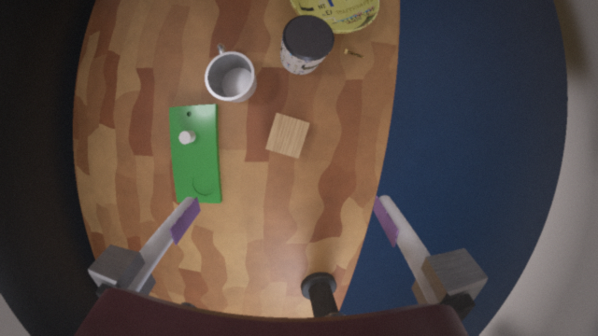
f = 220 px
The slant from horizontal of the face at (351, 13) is 37 deg.
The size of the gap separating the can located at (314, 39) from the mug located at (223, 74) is 5 cm.
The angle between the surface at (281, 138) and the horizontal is 0 deg.
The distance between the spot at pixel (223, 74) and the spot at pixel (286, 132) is 16 cm.
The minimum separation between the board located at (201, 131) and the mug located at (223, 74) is 2 cm.
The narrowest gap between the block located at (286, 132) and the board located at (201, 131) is 9 cm.
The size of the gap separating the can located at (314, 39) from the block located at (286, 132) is 8 cm.
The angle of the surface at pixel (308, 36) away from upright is 90 deg.
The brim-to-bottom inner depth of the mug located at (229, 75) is 8 cm.
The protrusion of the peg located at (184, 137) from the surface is 3 cm.
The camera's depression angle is 75 deg.
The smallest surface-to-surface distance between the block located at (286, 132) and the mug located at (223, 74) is 5 cm.
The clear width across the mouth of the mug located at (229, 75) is 7 cm.
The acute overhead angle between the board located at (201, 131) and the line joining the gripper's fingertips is 88 deg.
